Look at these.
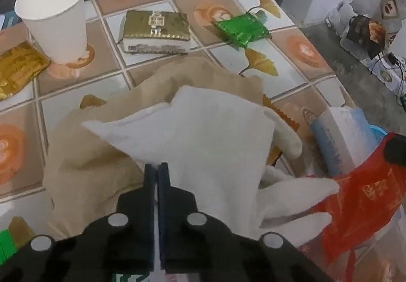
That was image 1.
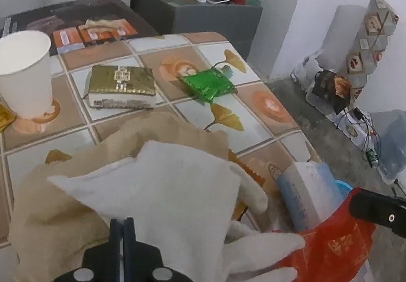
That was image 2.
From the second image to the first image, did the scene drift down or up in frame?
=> up
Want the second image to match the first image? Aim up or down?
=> down
